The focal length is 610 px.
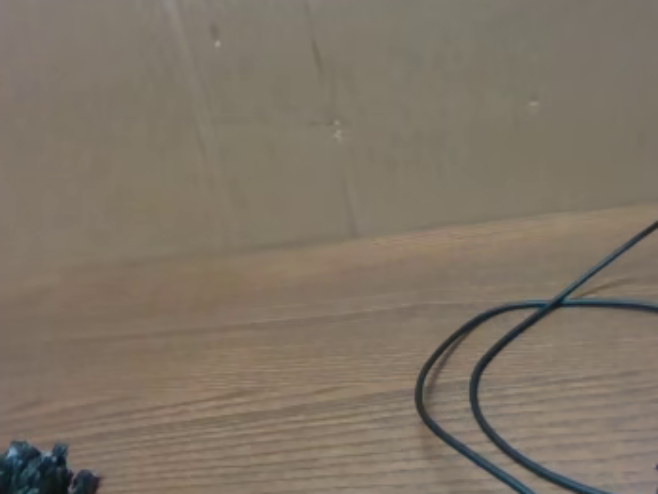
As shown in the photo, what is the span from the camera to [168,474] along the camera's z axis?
15.27 inches

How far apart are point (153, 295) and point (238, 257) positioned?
9.9cm

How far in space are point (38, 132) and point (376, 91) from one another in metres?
0.39

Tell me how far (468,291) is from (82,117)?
464 mm

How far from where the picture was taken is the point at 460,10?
1.787 ft

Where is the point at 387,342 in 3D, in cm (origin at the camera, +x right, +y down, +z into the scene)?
(4.5, 7.2, 46.2)

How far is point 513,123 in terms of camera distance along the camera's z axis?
57.2 centimetres

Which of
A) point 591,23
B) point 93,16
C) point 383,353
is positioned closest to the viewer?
point 383,353

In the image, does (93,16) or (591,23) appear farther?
(93,16)

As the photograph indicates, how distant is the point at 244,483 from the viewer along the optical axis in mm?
364

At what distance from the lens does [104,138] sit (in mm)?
691

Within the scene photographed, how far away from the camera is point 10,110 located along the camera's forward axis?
0.71 m

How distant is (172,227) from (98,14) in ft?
0.77

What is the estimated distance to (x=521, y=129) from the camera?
1.878 ft

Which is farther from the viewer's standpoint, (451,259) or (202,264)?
(202,264)

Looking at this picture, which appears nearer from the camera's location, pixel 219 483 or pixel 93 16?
pixel 219 483

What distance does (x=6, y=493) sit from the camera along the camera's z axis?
8.1 cm

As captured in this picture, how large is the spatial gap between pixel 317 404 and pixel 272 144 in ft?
1.04

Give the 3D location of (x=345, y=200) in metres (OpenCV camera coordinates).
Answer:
(0.019, -0.048, 0.648)

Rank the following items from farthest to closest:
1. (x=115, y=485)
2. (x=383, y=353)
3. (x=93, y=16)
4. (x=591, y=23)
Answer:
(x=93, y=16), (x=591, y=23), (x=383, y=353), (x=115, y=485)

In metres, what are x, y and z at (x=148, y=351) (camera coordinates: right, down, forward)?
(-0.156, 0.091, 0.541)

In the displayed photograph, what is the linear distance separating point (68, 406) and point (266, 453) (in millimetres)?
196

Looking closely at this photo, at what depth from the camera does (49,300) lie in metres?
0.70
